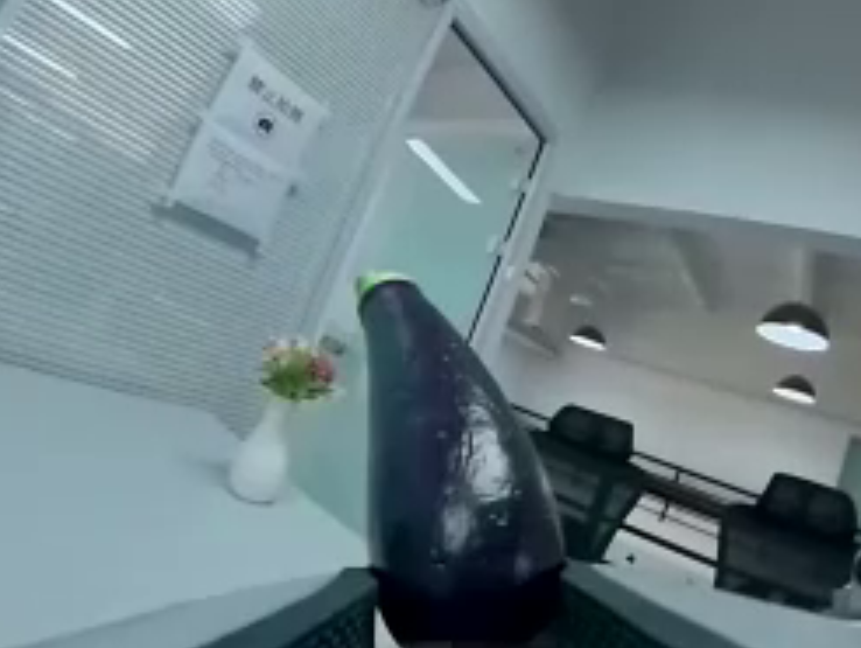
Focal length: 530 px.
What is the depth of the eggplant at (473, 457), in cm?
11.9
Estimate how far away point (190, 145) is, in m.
1.250
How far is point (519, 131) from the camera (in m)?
2.486
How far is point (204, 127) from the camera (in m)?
1.259
